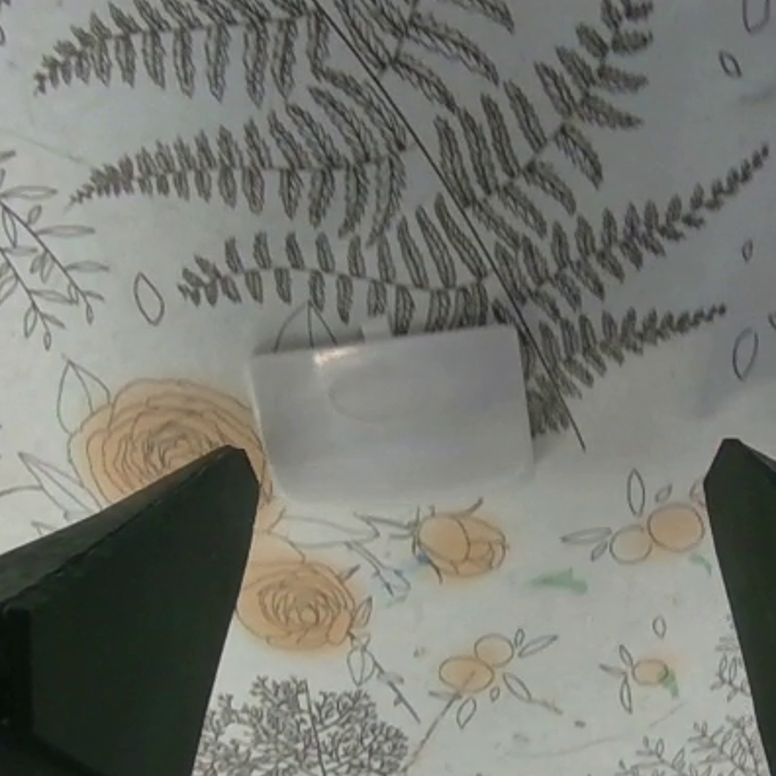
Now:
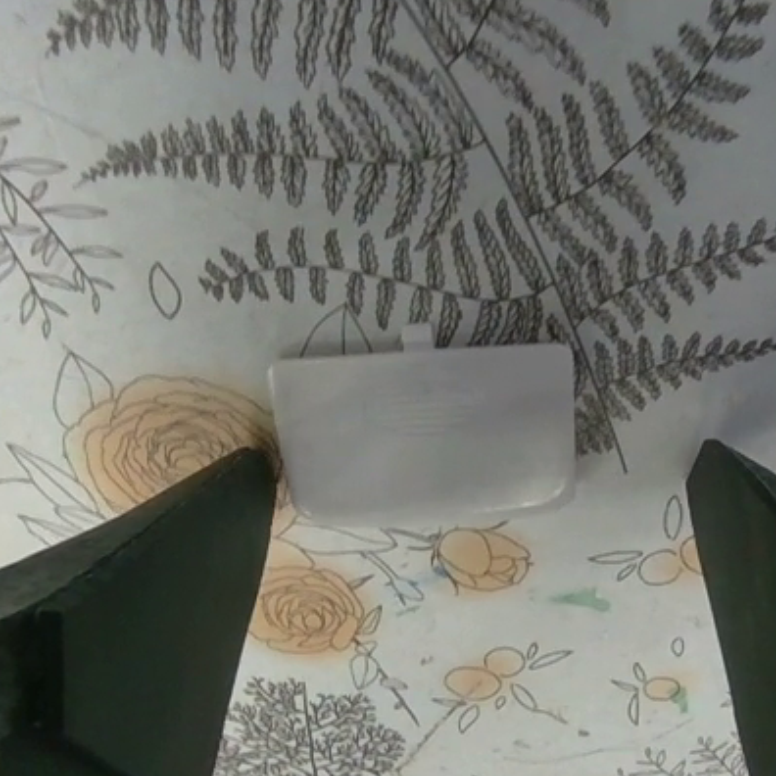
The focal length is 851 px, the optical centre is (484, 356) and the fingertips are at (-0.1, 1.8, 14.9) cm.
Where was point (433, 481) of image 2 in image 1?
[404, 467]
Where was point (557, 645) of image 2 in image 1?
[542, 630]
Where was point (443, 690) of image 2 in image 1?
[439, 683]
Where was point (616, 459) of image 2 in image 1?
[573, 437]
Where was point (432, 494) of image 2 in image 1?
[404, 480]
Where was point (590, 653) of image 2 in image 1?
[575, 637]
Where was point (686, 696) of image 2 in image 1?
[675, 679]
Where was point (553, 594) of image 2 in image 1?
[532, 577]
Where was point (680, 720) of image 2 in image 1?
[673, 705]
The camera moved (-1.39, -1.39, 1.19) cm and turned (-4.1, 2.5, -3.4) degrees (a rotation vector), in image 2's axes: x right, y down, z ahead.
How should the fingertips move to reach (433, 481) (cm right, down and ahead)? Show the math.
Same point in image 1: (404, 467)
Lens distortion: small
With the camera's turn undone = (404, 467) rotated by (4.1, -2.5, 3.4) degrees = (362, 400)
Shift in y = 400 - 481 = -81 px
Pixels from centre = 400 - 356 = 44 px
Depth = (focal length · move down - pixels from centre · move ahead) / shift = (851 · (-1.39) - 44 · 1.19) / (-81) = (-1182.89 - 52.36) / (-81) = -1235.25 / (-81) = 15.2 cm
Right of the camera = (x - centre x) · depth / focal length = (433 - 484) · 15.2 / 851 = -0.9 cm
Down from the camera = (y - centre y) · depth / focal length = (481 - 356) · 15.2 / 851 = 2.2 cm
Offset = (right, down, depth) - fingertips = (-0.9, 2.2, 15.2) - (-0.1, 1.8, 14.9) = (-0.8, 0.4, 0.3) cm
Between the fingers? yes
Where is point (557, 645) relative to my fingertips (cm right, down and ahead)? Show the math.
Same point in image 1: (542, 630)
Lens distortion: small
With the camera's turn undone = (542, 630) rotated by (4.1, -2.5, 3.4) degrees = (490, 566)
Shift in y = 566 - 645 = -79 px
Pixels from centre = 566 - 356 = 210 px
Depth = (focal length · move down - pixels from centre · move ahead) / shift = (851 · (-1.39) - 210 · 1.19) / (-79) = (-1182.89 - 249.9) / (-79) = -1432.79 / (-79) = 18.1 cm
Right of the camera = (x - centre x) · depth / focal length = (557 - 484) · 18.1 / 851 = 1.6 cm
Down from the camera = (y - centre y) · depth / focal length = (645 - 356) · 18.1 / 851 = 6.1 cm
Offset = (right, down, depth) - fingertips = (1.6, 6.1, 18.1) - (-0.1, 1.8, 14.9) = (1.7, 4.3, 3.2) cm
Between the fingers? no
